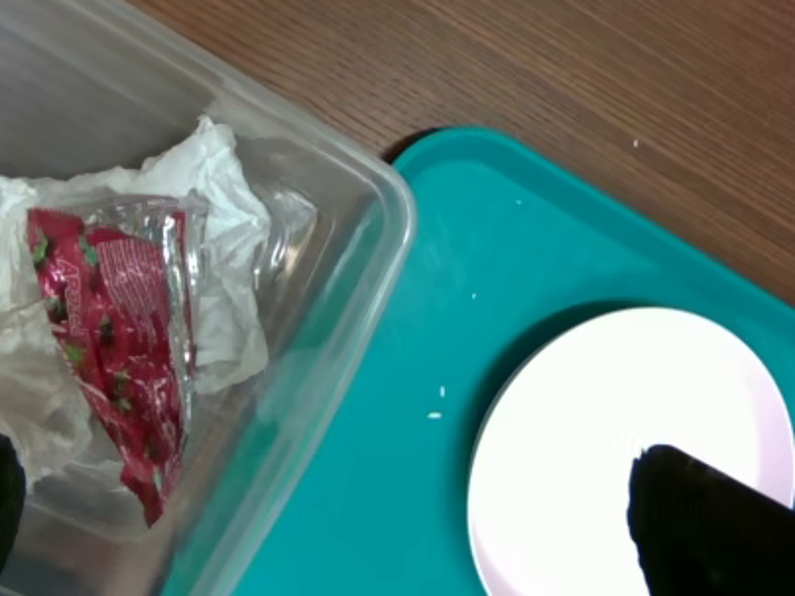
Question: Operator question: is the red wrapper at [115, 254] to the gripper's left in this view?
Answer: Yes

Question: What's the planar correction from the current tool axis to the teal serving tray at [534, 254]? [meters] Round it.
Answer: Right by 0.11 m, down by 0.08 m

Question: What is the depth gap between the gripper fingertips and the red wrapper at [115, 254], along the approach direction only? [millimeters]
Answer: 140 mm

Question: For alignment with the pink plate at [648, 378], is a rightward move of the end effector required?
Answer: Yes

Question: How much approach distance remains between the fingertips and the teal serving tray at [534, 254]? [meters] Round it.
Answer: 0.22 m

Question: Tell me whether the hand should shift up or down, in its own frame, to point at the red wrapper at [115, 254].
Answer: Down

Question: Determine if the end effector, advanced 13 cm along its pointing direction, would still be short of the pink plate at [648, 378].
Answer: Yes

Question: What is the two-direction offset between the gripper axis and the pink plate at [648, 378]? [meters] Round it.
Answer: Right by 0.17 m, down by 0.14 m

